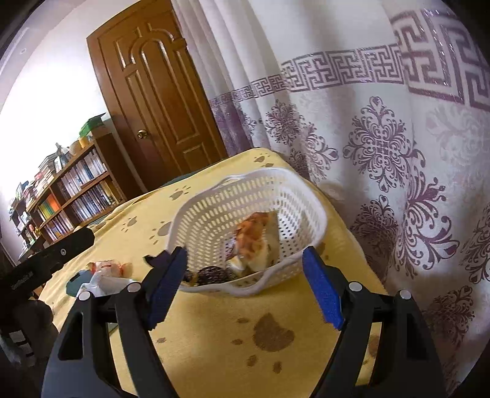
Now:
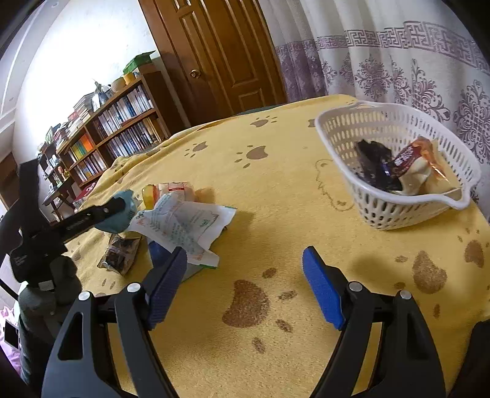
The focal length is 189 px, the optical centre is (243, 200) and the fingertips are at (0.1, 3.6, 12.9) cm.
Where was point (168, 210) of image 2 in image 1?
[96, 284]
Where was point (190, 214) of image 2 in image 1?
[110, 287]
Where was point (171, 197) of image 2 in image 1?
[99, 275]
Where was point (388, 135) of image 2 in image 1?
[261, 200]
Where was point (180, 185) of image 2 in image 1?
[108, 263]
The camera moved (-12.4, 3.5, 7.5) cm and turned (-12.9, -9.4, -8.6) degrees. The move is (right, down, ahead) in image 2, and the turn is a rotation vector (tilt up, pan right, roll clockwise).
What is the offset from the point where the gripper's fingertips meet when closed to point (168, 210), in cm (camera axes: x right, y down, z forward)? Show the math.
Same point in image 1: (96, 284)
Lens distortion: too large to triangulate
Depth by eye ≈ 18.2 cm
Right of the camera ≈ -7.7 cm
Down from the camera ≈ 1.0 cm
From the fingertips = (right, down, depth) - fingertips = (-7.7, 1.0, 18.2) - (0.1, 3.6, 12.9) = (-7.8, -2.6, 5.3) cm
Would closing now pinch that exact spot? no
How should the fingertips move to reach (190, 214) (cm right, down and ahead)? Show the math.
Same point in image 1: (110, 287)
Lens distortion: too large to triangulate
Depth by eye ≈ 19.0 cm
Right of the camera ≈ -5.5 cm
Down from the camera ≈ 1.5 cm
From the fingertips = (right, down, depth) - fingertips = (-5.5, 1.5, 19.0) - (0.1, 3.6, 12.9) = (-5.6, -2.1, 6.1) cm
Would closing now pinch that exact spot? no
